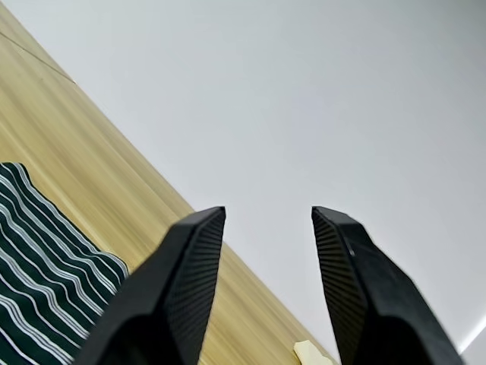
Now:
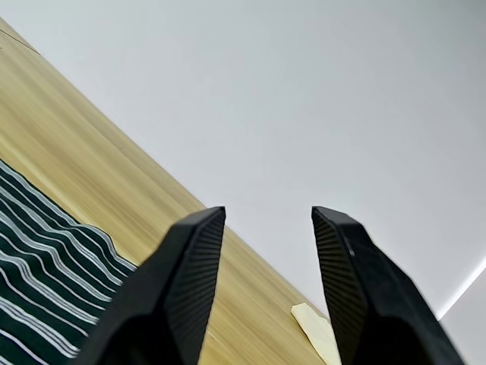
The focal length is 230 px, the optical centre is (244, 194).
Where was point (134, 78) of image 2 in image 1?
[160, 109]
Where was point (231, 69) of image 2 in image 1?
[250, 104]
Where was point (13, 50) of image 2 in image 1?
[51, 79]
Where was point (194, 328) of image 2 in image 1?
on the gripper
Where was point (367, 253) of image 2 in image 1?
on the gripper
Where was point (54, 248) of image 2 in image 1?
[77, 277]
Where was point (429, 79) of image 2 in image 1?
[443, 119]
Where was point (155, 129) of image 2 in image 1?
[174, 156]
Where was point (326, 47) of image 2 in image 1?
[341, 87]
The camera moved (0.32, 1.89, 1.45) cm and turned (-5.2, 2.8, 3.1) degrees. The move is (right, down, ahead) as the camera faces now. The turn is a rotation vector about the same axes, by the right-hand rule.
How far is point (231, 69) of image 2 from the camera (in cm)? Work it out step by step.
In image 1: (250, 104)
Lens distortion: small
Without the rotation = (250, 104) rotated by (5.2, -2.8, -3.1) degrees = (233, 79)
Shift in y = 79 - 69 = 10 px
Pixels from centre = 79 - 194 = -115 px
Depth = (focal length × move down - pixels from centre × move ahead) / shift = (230 × 1.89 - (-115) × 1.45) / 10 = (434.7 - (-166.75)) / 10 = 601.45 / 10 = 60.1 cm
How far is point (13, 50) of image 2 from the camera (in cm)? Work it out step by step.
In image 1: (51, 79)
Lens distortion: too large to triangulate
Depth by eye ≈ 55.4 cm
